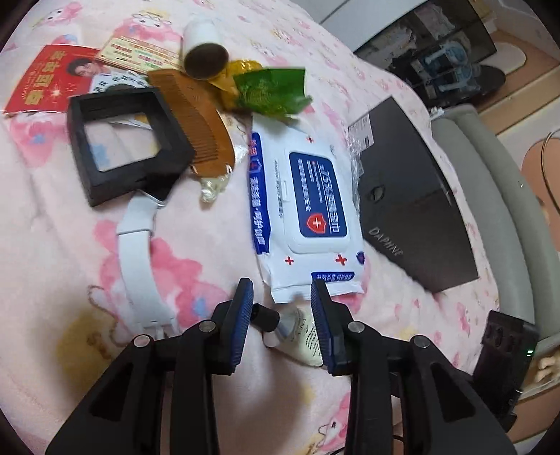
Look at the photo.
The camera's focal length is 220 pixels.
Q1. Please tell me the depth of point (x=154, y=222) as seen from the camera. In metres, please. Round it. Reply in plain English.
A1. In this image, the depth of point (x=154, y=222) is roughly 0.10 m.

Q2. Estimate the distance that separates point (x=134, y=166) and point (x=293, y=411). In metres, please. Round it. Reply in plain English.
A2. Point (x=293, y=411) lies at a distance from point (x=134, y=166) of about 0.18 m.

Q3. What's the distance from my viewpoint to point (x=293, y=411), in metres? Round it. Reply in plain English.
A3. The distance from the camera to point (x=293, y=411) is 0.11 m.

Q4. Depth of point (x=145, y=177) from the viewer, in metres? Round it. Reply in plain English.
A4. The photo places point (x=145, y=177) at a depth of 0.10 m.

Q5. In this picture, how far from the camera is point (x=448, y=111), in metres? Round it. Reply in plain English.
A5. The estimated depth of point (x=448, y=111) from the camera is 1.04 m.

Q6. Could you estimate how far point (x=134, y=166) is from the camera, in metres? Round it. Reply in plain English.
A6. In this image, the depth of point (x=134, y=166) is roughly 0.09 m.

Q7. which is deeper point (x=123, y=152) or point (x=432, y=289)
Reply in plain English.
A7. As for point (x=123, y=152) and point (x=432, y=289), the farther away is point (x=432, y=289).

